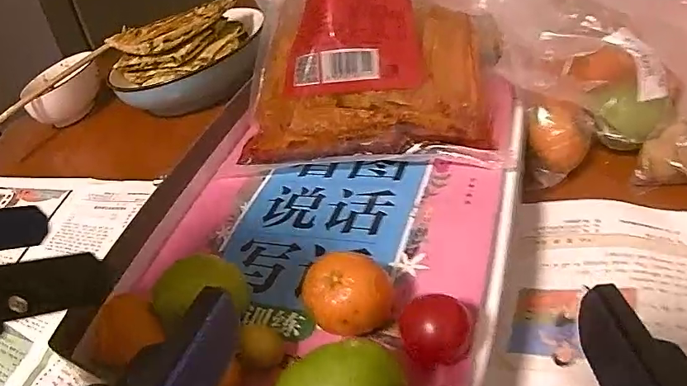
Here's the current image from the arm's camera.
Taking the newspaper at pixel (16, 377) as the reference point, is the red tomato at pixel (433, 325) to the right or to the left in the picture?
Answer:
Right
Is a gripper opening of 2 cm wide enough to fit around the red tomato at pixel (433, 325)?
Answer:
No
